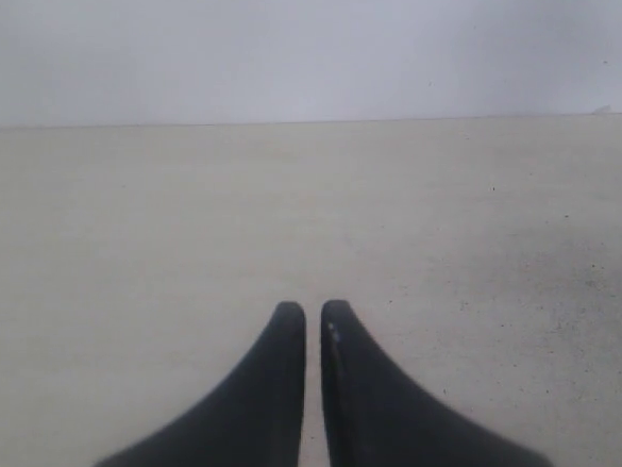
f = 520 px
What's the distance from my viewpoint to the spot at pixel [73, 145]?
approx. 0.640 metres
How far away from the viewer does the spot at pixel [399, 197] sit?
approx. 0.506 metres
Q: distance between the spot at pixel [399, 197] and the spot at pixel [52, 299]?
approx. 0.312 metres
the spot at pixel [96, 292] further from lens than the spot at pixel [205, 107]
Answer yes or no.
no
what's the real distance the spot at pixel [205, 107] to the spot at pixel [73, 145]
approx. 0.165 metres
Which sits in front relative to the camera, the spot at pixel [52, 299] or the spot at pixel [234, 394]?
the spot at pixel [234, 394]
